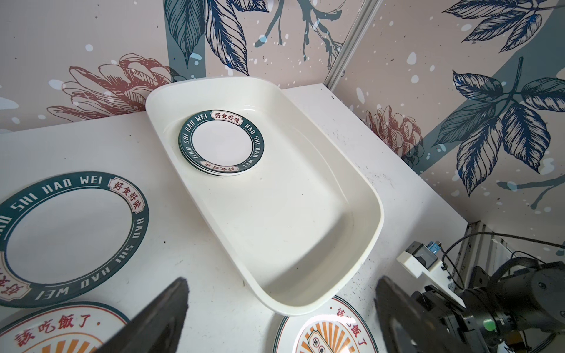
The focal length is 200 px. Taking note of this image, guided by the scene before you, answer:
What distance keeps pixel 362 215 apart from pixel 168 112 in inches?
18.17

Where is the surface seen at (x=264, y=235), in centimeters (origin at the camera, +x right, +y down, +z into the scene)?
(-3.2, 11.3, 37.8)

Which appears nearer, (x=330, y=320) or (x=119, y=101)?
(x=330, y=320)

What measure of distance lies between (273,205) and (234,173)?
0.337 feet

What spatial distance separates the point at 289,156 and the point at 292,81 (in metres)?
0.366

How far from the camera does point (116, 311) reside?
0.245m

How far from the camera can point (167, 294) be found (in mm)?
80

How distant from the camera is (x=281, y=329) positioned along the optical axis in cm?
29.4

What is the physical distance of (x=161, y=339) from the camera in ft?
0.254

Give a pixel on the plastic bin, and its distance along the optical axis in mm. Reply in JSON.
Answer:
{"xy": [275, 229], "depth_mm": 395}

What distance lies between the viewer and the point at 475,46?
0.536 metres

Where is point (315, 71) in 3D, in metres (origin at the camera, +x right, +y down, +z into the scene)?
(0.137, -0.377, 0.797)

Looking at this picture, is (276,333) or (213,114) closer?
(276,333)

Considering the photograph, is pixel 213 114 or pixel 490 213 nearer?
pixel 213 114

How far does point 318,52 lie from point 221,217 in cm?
65.5

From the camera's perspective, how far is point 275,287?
33.4 centimetres

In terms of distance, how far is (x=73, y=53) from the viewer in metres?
0.337

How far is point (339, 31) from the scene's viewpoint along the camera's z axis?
0.719m
